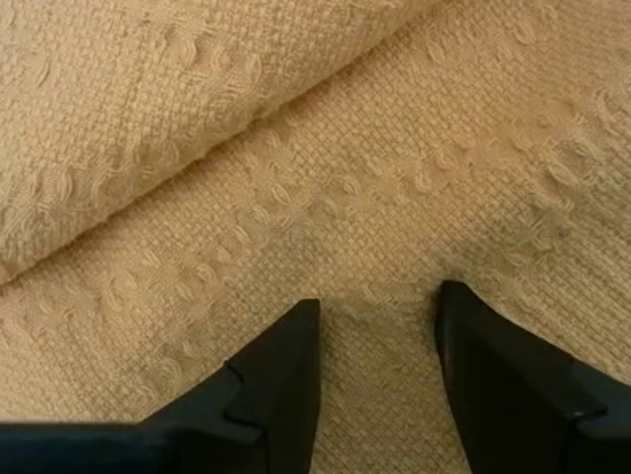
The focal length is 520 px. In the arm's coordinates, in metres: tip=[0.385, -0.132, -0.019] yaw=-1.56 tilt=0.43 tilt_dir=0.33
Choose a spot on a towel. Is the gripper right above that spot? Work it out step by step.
Towel: at (373, 325)
Going straight down, the gripper lands at: (378, 323)
Gap right in the image: about -0.001 m
Gap up in the image: about 0.000 m
Image right, in the arm's axes = (cos(yaw), sin(yaw)) = (cos(-1.56), sin(-1.56)) = (0.011, -1.000)
Image up, in the arm's axes = (-sin(yaw), cos(yaw)) = (1.000, 0.011)
Move = gap right * image right + gap up * image up = -0.001 * (0.011, -1.000) + 0.000 * (1.000, 0.011) = (0.000, 0.001) m
Goal = tip + move = (0.385, -0.132) + (0.000, 0.001) = (0.385, -0.131) m
Length of the move = sqrt(0.000^2 + 0.001^2) = 0.001 m
Lined up (within 0.02 m)? 0.001 < 0.02, so yes
